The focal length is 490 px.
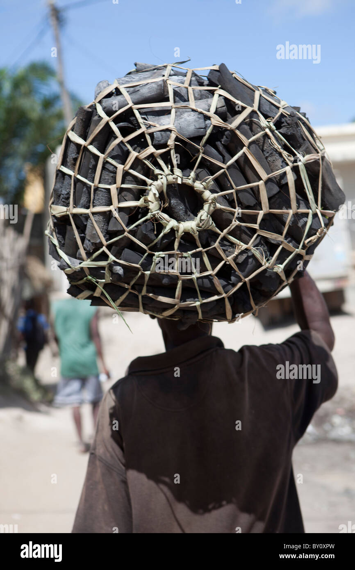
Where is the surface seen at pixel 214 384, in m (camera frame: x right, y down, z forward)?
(0.11, 0.31, 1.50)

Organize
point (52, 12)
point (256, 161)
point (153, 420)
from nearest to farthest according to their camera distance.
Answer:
1. point (256, 161)
2. point (153, 420)
3. point (52, 12)

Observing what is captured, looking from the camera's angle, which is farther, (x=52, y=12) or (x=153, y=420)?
(x=52, y=12)

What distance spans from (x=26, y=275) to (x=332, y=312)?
6.11m

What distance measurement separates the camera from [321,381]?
65.0 inches

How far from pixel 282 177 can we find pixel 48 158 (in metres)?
13.9

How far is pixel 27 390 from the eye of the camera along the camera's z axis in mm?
7617

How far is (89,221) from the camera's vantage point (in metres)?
1.24

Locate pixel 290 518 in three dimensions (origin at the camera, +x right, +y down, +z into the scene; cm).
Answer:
(39, 80, 167)

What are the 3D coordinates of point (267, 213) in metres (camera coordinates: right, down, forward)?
(0.23, -0.18, 1.25)

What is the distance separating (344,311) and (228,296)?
7964 mm

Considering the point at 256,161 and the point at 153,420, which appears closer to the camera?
the point at 256,161

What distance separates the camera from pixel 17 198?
14.9 meters

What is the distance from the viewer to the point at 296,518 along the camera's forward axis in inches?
65.8

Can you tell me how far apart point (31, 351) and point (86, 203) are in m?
7.42

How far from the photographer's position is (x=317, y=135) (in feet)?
4.85

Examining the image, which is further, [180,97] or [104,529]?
[104,529]

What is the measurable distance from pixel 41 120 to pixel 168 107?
14.1 m

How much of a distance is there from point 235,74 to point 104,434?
114 centimetres

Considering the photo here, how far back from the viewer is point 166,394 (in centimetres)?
150

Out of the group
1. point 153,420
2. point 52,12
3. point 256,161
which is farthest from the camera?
point 52,12

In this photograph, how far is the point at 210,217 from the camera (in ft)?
4.02

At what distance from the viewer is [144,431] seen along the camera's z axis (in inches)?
59.3
